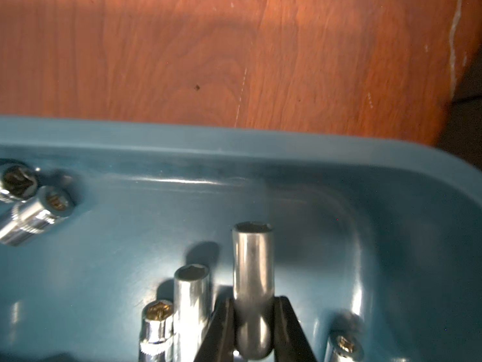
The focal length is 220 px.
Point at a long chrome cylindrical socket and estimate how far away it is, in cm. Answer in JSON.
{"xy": [253, 246], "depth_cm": 8.0}
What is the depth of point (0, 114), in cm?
10.3
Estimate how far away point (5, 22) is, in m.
0.099
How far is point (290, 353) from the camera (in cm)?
6.5
